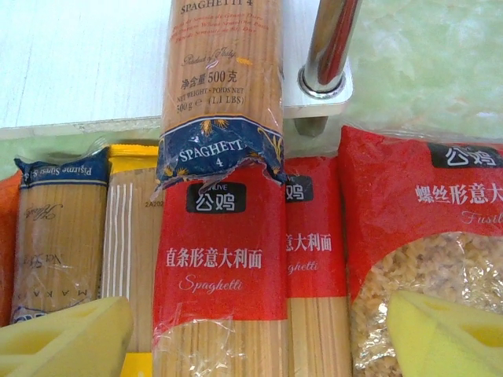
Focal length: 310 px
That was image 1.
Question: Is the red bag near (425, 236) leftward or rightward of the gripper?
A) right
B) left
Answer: A

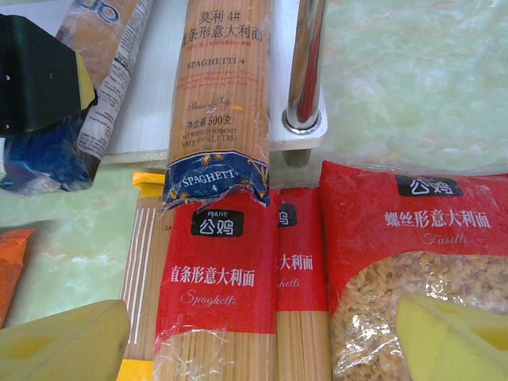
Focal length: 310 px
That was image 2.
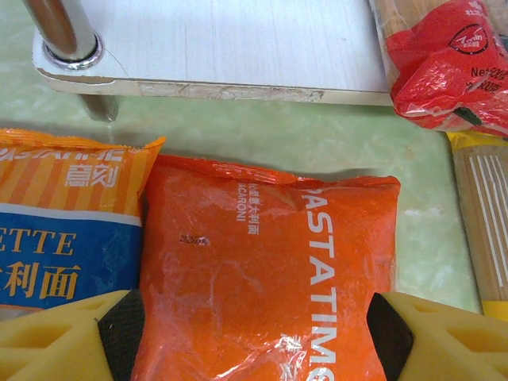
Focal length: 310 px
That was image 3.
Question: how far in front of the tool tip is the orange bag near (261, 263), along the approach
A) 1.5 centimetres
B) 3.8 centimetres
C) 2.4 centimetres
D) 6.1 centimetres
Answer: D

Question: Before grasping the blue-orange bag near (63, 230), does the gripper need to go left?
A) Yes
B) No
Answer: A

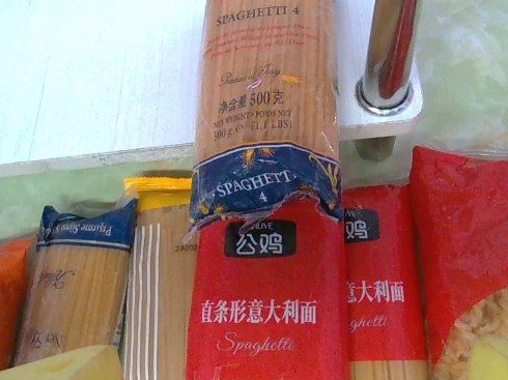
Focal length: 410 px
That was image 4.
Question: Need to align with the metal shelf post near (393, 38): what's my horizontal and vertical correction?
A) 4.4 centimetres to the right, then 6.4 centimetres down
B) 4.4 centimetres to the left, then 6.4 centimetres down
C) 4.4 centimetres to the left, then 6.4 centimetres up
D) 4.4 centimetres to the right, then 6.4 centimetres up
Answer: D

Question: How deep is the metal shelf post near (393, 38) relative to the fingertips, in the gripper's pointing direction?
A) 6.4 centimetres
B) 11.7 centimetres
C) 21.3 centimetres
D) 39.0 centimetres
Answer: B

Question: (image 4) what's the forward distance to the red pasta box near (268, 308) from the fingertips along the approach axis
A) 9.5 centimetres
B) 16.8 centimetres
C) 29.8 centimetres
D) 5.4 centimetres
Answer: A

